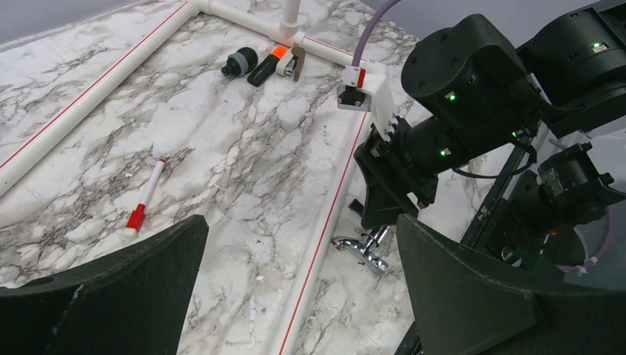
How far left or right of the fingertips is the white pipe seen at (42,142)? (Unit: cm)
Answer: 34.2 centimetres to the left.
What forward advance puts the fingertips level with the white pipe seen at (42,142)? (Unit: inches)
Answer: 8.7 inches.
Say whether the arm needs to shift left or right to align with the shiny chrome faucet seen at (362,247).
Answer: Right.
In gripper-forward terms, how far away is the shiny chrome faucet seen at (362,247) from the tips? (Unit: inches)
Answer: 4.8 inches.
